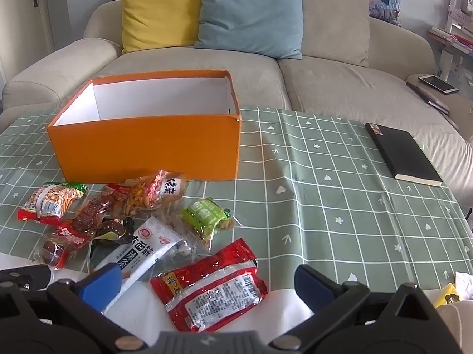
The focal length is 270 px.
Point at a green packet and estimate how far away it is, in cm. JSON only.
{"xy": [204, 215], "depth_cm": 31.7}
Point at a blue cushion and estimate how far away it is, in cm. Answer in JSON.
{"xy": [253, 14], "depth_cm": 86.9}
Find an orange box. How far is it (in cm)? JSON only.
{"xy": [124, 126], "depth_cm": 34.8}
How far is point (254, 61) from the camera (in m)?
0.860
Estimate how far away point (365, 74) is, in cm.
85.2
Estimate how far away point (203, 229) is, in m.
0.313
